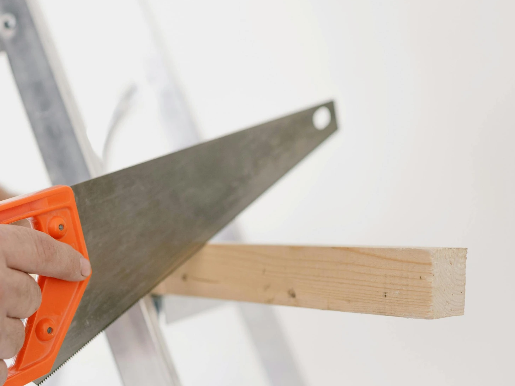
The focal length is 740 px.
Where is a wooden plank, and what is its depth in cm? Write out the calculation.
Location: (329, 278)
Endpoints: (172, 273), (463, 283)
Size in pixels = √((463 - 172)² + (283 - 273)²) = 291 px
True size ≈ 18.2 cm
Distance = focal length × true size / size in pixels = 740 × 18.2 / 291 = 46.3 cm
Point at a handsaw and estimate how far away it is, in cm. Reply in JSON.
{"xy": [142, 228], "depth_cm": 49.6}
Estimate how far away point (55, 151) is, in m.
0.519
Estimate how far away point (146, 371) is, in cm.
51.5
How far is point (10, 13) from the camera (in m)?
0.515
